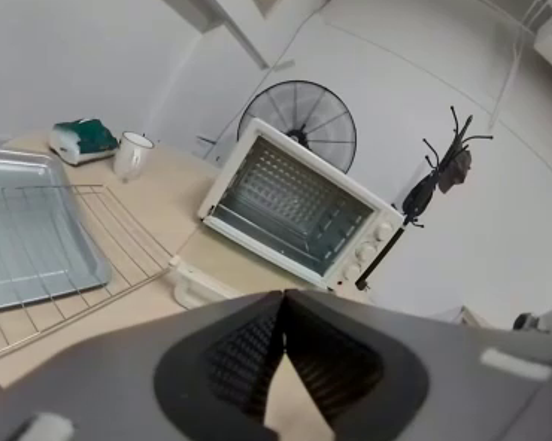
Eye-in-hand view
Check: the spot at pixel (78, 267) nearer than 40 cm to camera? Yes
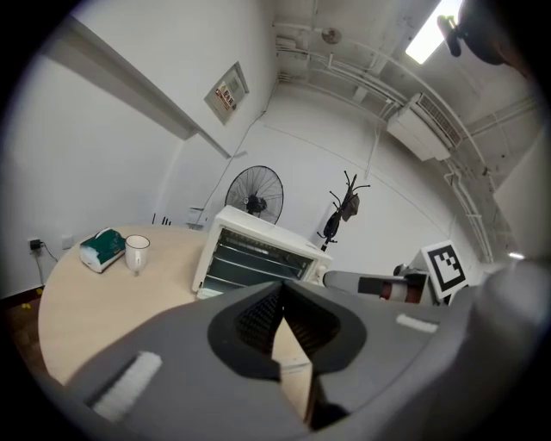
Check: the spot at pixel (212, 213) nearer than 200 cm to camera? Yes
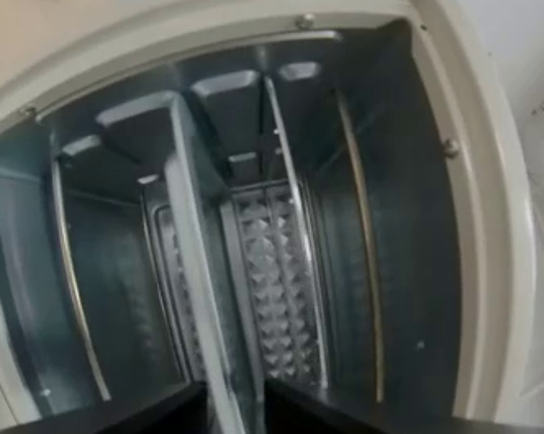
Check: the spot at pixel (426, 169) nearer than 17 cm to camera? Yes
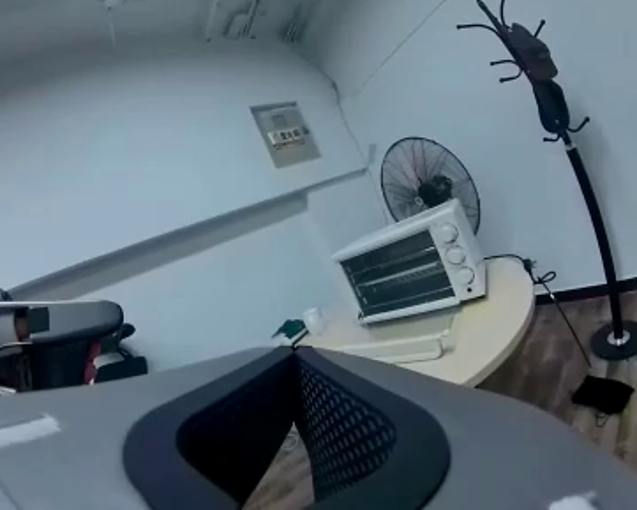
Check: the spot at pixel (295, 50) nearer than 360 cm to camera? Yes
